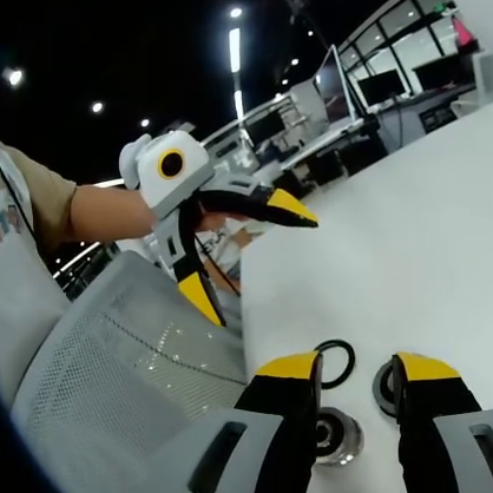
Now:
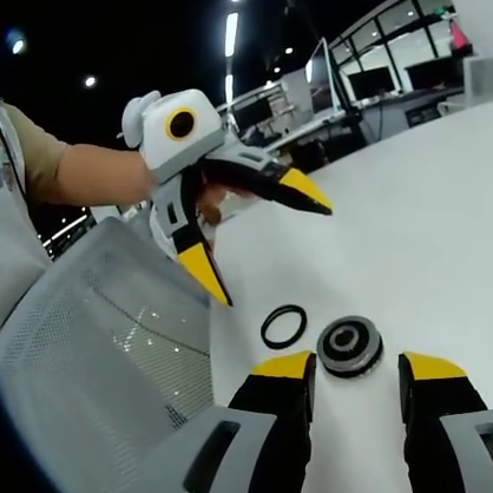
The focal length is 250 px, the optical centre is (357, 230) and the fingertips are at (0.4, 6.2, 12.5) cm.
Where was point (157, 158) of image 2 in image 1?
[154, 197]
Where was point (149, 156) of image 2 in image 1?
[147, 195]
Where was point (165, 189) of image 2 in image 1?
[165, 224]
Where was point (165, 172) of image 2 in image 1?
[163, 209]
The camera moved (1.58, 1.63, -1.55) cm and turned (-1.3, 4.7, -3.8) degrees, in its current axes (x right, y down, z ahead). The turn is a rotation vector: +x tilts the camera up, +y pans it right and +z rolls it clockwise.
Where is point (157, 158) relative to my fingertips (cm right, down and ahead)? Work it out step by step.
Same point in image 1: (154, 197)
Lens distortion: too large to triangulate
Depth by eye: about 14.8 cm
Right of the camera: about -16.2 cm
Down from the camera: about -5.8 cm
From the fingertips = (right, down, depth) - fingertips = (-16.2, -5.8, 14.8) - (0.4, 6.2, 12.5) = (-16.6, -12.0, 2.3) cm
If I closed now, would that point be between the fingertips? no
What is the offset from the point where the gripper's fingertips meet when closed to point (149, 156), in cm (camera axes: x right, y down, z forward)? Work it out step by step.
Same point in image 1: (147, 195)
Lens distortion: too large to triangulate
Depth by eye: about 14.2 cm
Right of the camera: about -16.7 cm
Down from the camera: about -5.9 cm
From the fingertips = (right, down, depth) - fingertips = (-16.7, -5.9, 14.2) - (0.4, 6.2, 12.5) = (-17.1, -12.1, 1.7) cm
If I closed now, would that point be between the fingertips? no
